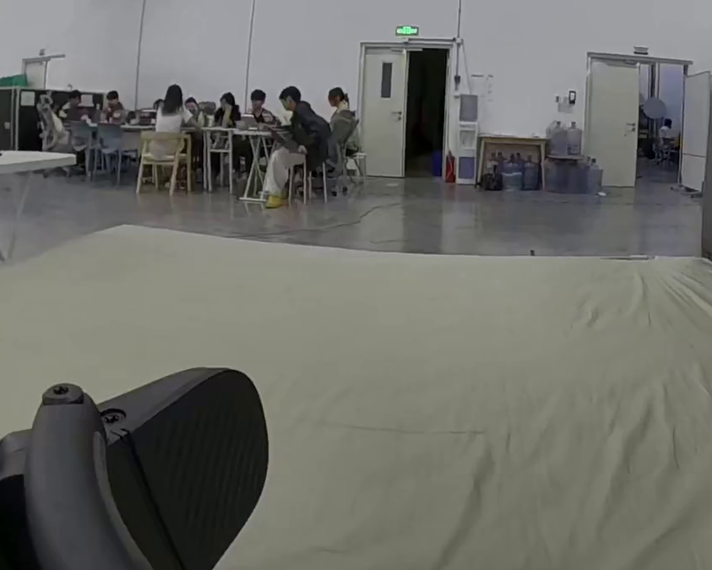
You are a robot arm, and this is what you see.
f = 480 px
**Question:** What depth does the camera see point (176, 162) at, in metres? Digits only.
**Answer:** 5.36

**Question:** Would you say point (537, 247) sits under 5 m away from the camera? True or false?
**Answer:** True.

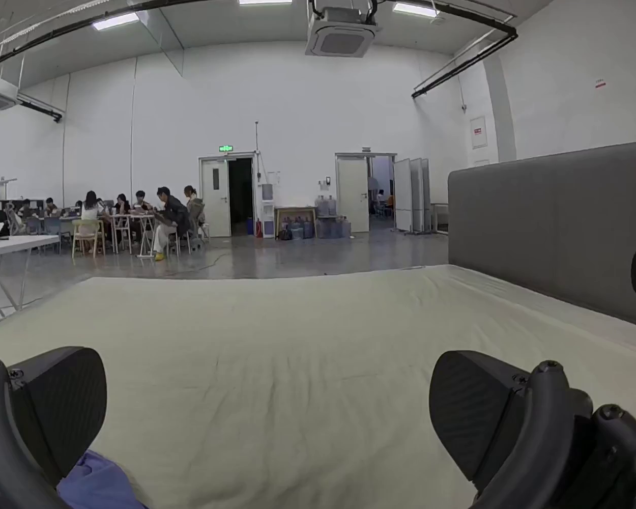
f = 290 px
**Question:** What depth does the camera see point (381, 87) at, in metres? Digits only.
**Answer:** 7.26

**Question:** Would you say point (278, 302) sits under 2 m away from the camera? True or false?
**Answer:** True.

